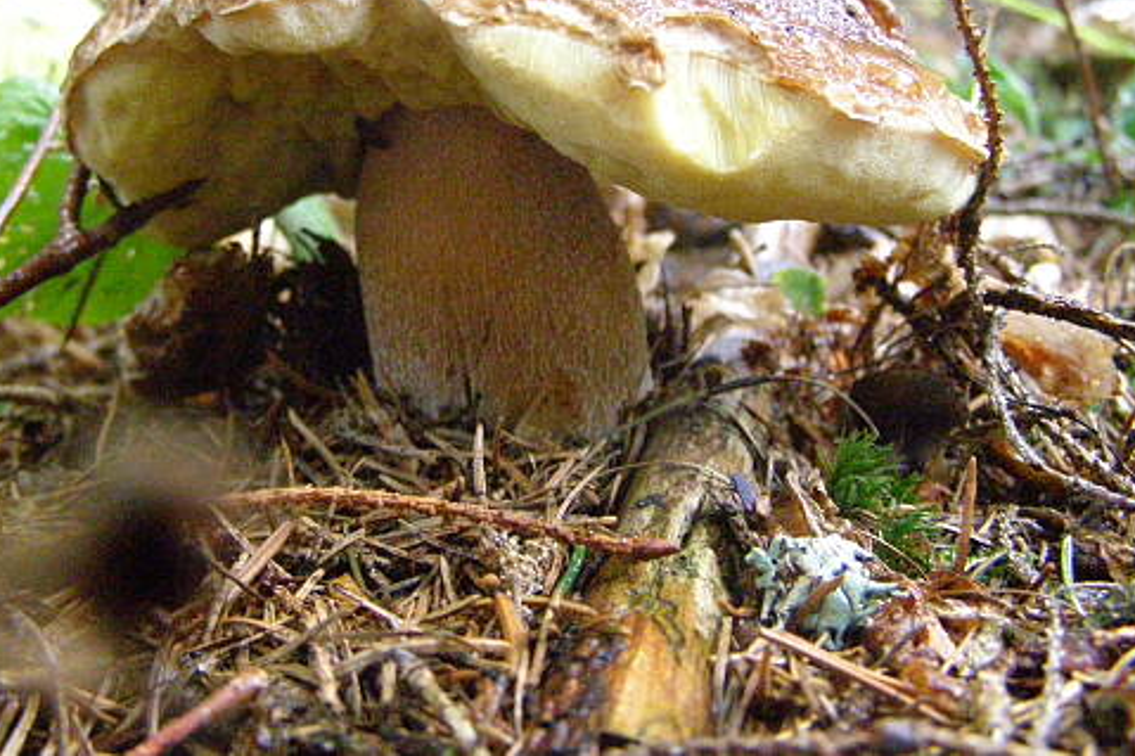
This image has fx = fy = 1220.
1. What's the depth of the thick stem base at [494, 276] in this frame?
19.2 cm.
2. How wide does the thick stem base at [494, 276] measure?
4.4 cm.
3. How long is the dry stalk at [449, 510] at its longest point?
5.9 cm.
4. Need depth of the green leaf at [43, 214] from the camera.
21.1 cm.
